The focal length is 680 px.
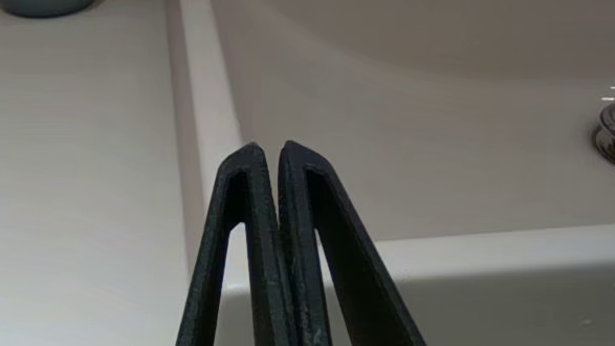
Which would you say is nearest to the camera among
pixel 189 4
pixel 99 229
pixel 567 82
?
pixel 99 229

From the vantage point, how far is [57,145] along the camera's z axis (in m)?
0.334

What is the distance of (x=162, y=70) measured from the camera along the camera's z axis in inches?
15.56

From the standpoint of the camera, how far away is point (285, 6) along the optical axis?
0.484 m

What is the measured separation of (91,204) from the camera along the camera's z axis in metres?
0.300

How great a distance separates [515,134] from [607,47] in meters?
0.122

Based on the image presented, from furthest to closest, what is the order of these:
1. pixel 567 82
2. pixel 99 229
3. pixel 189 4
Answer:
pixel 567 82
pixel 189 4
pixel 99 229

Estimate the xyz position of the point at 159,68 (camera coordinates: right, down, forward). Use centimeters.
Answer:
(-8.7, -6.1, 39.7)

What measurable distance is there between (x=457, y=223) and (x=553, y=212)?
0.215 feet

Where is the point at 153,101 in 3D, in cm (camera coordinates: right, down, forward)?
(-8.4, -3.9, 37.0)

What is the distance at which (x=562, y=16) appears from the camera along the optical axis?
0.533 m

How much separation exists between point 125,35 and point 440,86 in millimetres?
232

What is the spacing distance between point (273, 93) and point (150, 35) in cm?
8.7

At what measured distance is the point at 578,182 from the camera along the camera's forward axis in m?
0.452

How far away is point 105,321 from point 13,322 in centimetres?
3.5

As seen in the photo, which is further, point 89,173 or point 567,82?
point 567,82

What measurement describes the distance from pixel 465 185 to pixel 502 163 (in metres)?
0.042

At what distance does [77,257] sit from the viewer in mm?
274

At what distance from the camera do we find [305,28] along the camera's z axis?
0.493 meters

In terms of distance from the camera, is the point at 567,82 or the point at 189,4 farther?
the point at 567,82

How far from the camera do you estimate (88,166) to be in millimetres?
322

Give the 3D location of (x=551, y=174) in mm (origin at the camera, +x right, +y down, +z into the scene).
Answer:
(151, 2, 454)

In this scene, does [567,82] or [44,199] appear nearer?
[44,199]
